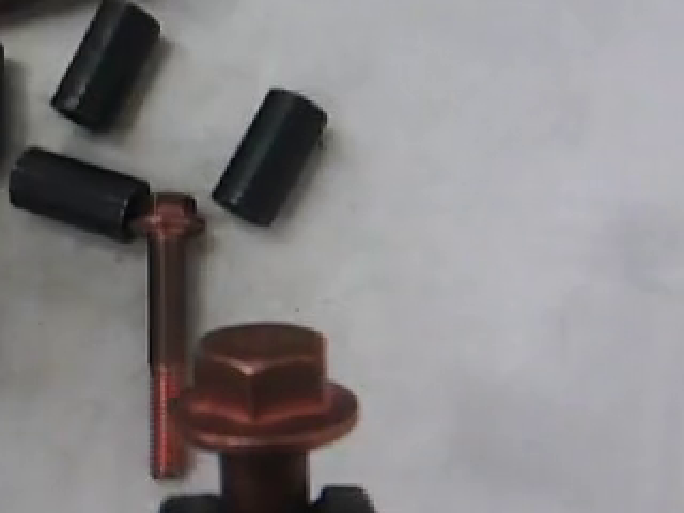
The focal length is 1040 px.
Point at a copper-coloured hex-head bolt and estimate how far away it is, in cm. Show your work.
Location: (174, 221)
Endpoints: (169, 193), (169, 477)
Apparent size = 477 − 193 = 284 px
True size ≈ 7.1 cm
Depth = focal length × true size / apparent size = 1040 × 7.1 / 284 = 26.0 cm
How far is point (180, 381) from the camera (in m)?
0.265
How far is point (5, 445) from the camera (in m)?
0.273
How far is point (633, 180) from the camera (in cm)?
26.5
